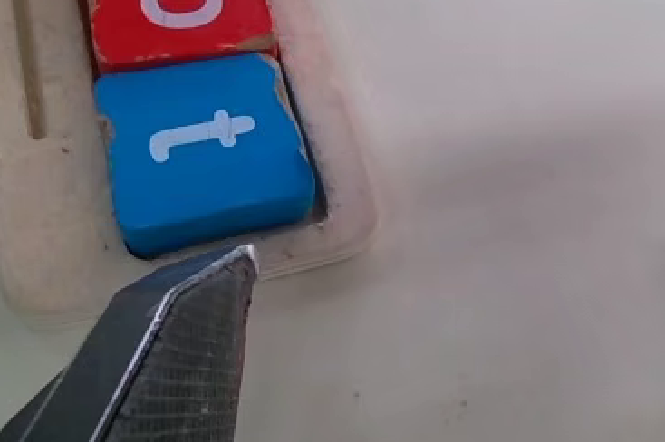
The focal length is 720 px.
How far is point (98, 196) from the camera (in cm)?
11.4
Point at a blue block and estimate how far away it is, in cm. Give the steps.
Pixel: (207, 151)
Opposite edges: (109, 170), (296, 126)
Span in pixels = sqrt((296 - 109)^2 + (170 - 126)^2) = 192 px
Physical span: about 3.1 cm
Distance from the camera = focal length * physical span / span in pixels = 720 * 3.1 / 192 = 11.6 cm
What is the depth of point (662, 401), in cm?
11.6
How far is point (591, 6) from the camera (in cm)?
15.7
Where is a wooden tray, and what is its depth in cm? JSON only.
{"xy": [62, 254], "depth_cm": 11.0}
